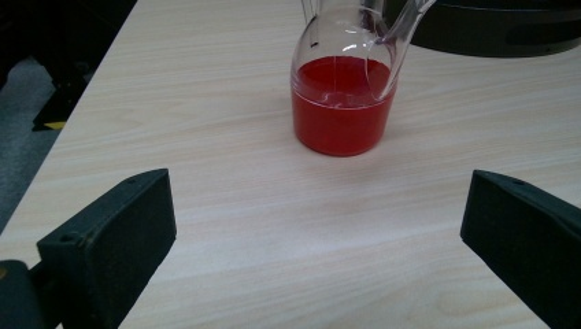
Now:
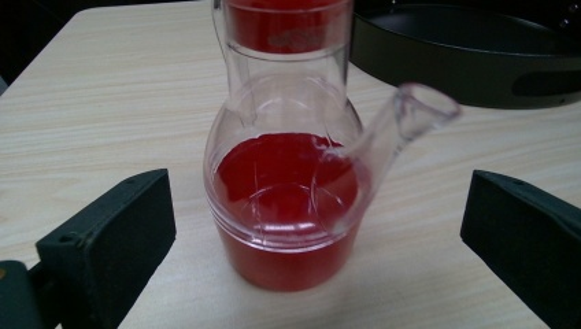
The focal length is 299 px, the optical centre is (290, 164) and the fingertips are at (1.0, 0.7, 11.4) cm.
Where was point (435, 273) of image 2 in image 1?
[440, 149]
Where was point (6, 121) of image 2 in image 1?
[116, 70]
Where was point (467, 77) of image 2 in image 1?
[469, 30]
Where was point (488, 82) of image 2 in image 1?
[486, 34]
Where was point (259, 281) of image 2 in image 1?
[322, 147]
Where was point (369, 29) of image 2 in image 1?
out of view
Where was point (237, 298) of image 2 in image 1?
[305, 160]
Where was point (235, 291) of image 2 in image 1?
[304, 157]
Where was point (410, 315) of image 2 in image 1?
[424, 168]
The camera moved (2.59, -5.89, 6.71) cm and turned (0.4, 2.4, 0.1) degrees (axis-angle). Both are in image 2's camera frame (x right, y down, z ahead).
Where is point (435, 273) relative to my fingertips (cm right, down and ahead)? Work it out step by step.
Same point in image 1: (440, 149)
Lens distortion: small
Without the rotation = (440, 149) rotated by (-0.4, -2.4, -0.1) degrees = (425, 151)
Shift in y = 151 − 273 = -122 px
Pixels from centre = 151 − 164 = -13 px
Depth = (focal length × move down − pixels from centre × move ahead) ÷ shift = (299 × (-5.89) − (-13) × 6.71) ÷ (-122) = (-1761.11 − (-87.23)) ÷ (-122) = -1673.88 ÷ (-122) = 13.7 cm
Right of the camera = (x − centre x) × depth ÷ focal length = (435 − 290) × 13.7 ÷ 299 = 6.6 cm
Down from the camera = (y − centre y) × depth ÷ focal length = (273 − 164) × 13.7 ÷ 299 = 5.0 cm
From the fingertips = (right, down, depth) − fingertips = (6.6, 5.0, 13.7) − (1.0, 0.7, 11.4) = (5.6, 4.3, 2.3) cm
Between the fingers? no
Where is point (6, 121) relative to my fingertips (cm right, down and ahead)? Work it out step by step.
Same point in image 1: (116, 70)
Lens distortion: small
Without the rotation = (116, 70) rotated by (-0.4, -2.4, -0.1) degrees = (99, 70)
Shift in x = 99 − 6 = 93 px
Pixels from centre = 99 − 290 = -191 px
Depth = (focal length × move right − pixels from centre × move ahead) ÷ shift = (299 × 2.59 − (-191) × 6.71) ÷ 93 = (774.41 − (-1281.61)) ÷ 93 = 2056.02 ÷ 93 = 22.1 cm
Right of the camera ≈ -21.3 cm
Down from the camera ≈ -3.2 cm
From the fingertips = (right, down, depth) − fingertips = (-21.3, -3.2, 22.1) − (1.0, 0.7, 11.4) = (-22.3, -3.9, 10.7) cm
Between the fingers? no
